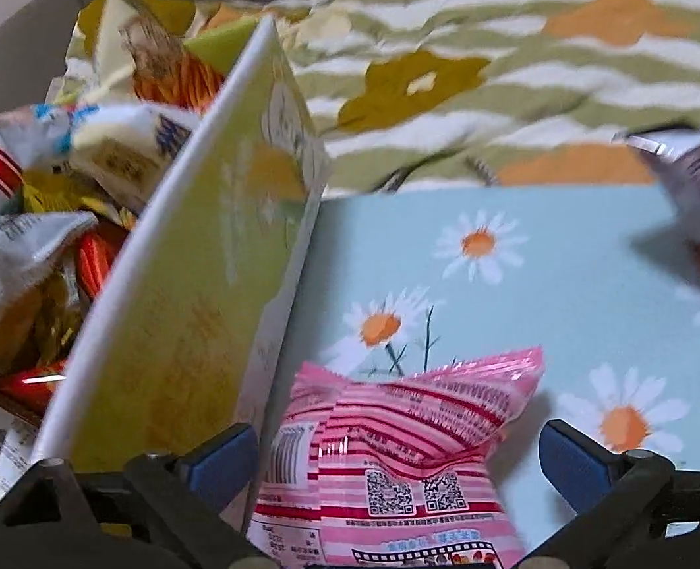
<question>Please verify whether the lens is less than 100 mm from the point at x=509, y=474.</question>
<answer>no</answer>
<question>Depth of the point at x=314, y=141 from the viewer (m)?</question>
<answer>0.301 m</answer>
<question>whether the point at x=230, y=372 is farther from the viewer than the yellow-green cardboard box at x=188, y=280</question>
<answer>yes</answer>
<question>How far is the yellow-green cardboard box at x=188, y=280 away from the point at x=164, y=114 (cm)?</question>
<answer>7.1 cm</answer>
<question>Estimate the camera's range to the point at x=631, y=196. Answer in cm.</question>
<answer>25.3 cm</answer>
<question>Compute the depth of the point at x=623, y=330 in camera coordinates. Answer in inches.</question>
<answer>8.1 in</answer>
